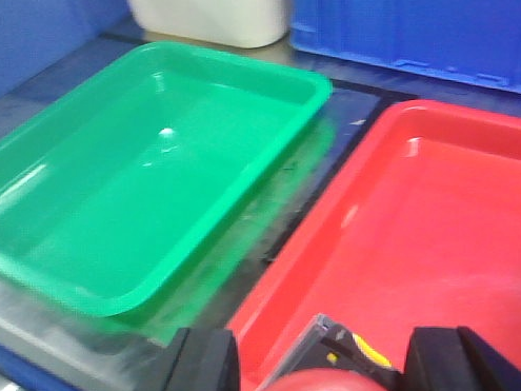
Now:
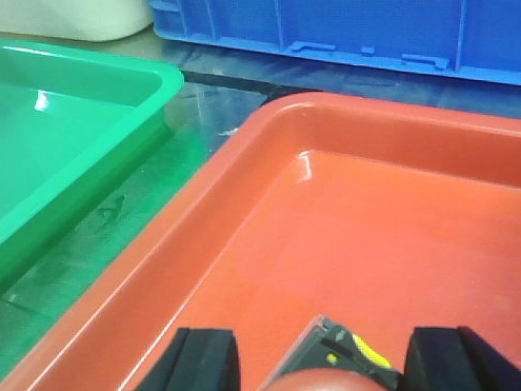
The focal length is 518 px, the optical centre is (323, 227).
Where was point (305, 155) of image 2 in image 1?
[413, 141]
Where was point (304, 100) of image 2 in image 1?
[416, 105]
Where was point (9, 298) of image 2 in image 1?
[245, 219]
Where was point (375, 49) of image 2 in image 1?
[457, 68]
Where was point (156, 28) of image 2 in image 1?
[292, 42]
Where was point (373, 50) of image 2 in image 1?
[456, 68]
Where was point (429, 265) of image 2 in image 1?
[497, 211]
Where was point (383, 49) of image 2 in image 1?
[463, 68]
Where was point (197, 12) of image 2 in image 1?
[327, 33]
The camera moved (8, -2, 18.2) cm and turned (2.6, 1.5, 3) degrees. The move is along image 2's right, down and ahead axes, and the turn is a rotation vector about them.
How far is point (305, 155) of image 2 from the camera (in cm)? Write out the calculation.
Match in image 1: (413, 141)
Lens distortion: small
Corrected for the turn = (413, 141) rotated by (-2.6, -1.5, -3) degrees = (395, 161)
Shift in x = 395 - 305 = 90 px
Pixels from centre = 395 - 323 = 72 px
Depth = (focal length × move right - pixels from centre × move ahead) / shift = (518 × 8 - 72 × 18.2) / 90 = (4144 - 1310.4) / 90 = 2833.6 / 90 = 31.5 cm
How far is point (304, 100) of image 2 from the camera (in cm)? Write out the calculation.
Match in image 1: (416, 105)
Lens distortion: small
Corrected for the turn = (416, 105) rotated by (-2.6, -1.5, -3) degrees = (395, 126)
Shift in x = 395 - 304 = 91 px
Pixels from centre = 395 - 323 = 72 px
Depth = (focal length × move right - pixels from centre × move ahead) / shift = (518 × 8 - 72 × 18.2) / 91 = (4144 - 1310.4) / 91 = 2833.6 / 91 = 31.1 cm
